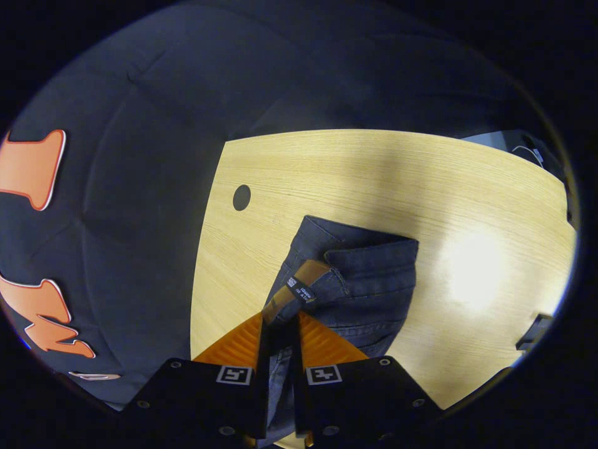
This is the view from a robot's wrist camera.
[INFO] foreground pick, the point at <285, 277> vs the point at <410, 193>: The point at <410, 193>.
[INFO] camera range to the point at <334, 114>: 52.9 cm.
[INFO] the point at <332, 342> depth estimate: 9.2 cm.
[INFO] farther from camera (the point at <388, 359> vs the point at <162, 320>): The point at <162, 320>.
